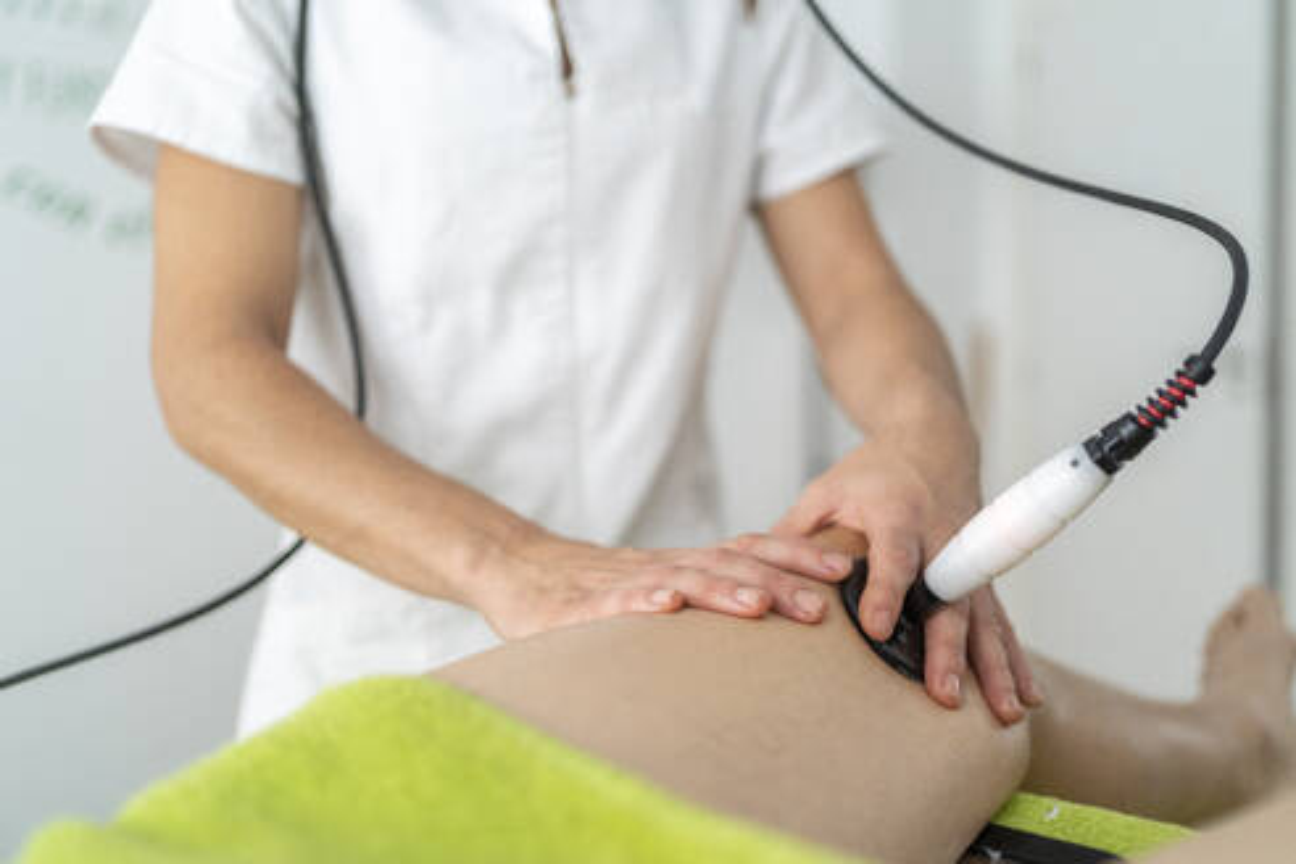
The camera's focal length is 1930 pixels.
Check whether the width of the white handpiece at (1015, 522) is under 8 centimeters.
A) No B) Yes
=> B) Yes
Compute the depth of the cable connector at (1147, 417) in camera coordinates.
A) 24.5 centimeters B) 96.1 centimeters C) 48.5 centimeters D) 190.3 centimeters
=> B) 96.1 centimeters
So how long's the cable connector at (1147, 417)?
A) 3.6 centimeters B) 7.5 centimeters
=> B) 7.5 centimeters
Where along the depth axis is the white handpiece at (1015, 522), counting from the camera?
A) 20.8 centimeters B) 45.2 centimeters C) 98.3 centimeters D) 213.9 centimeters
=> C) 98.3 centimeters
